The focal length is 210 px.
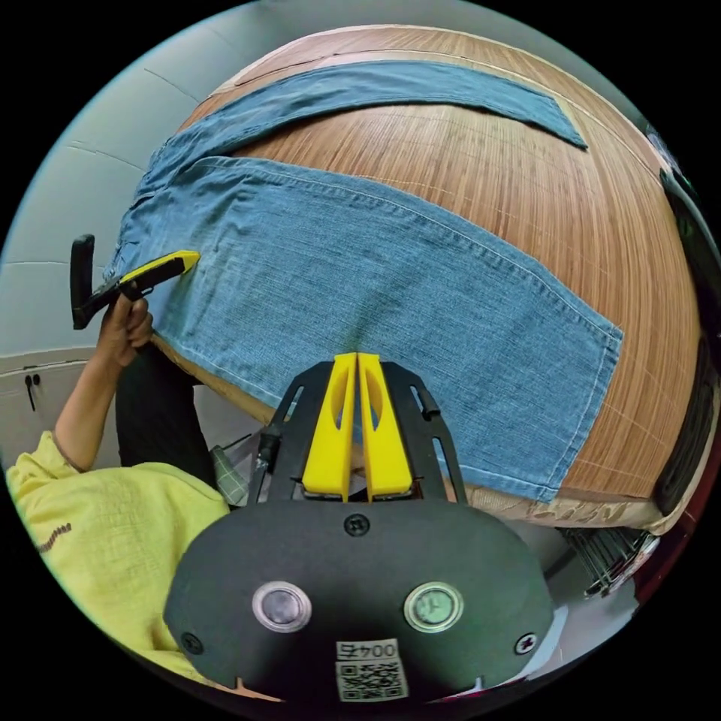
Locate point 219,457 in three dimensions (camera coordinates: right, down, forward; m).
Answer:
(-0.389, 0.260, 0.480)

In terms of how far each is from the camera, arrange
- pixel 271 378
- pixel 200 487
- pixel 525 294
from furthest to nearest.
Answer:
pixel 200 487
pixel 271 378
pixel 525 294

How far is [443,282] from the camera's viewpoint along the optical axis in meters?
0.179

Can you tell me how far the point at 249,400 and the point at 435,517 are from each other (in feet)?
0.806

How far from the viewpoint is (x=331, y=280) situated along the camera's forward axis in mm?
200

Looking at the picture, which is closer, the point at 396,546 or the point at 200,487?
the point at 396,546

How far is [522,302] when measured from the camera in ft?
0.529

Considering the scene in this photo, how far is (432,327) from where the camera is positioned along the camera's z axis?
0.604 feet

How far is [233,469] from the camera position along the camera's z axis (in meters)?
0.481

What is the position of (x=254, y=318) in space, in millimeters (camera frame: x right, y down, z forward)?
(-120, -54, 223)

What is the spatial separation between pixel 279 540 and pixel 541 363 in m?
0.241

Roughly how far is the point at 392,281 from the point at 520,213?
16.9 centimetres

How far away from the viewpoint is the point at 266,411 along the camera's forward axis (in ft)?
0.761

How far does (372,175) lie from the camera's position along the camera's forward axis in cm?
18.1

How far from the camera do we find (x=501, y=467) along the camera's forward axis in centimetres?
17.6

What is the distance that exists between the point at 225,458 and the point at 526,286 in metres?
0.727

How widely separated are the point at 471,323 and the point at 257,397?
0.781ft

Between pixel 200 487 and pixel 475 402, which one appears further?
pixel 200 487

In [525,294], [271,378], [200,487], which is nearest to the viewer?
[525,294]

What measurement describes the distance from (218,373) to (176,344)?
11.9 centimetres

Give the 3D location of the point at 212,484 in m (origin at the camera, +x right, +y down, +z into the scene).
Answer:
(-0.361, 0.295, 0.397)

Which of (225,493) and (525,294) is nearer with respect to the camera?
(525,294)

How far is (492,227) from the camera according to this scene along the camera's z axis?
0.528ft
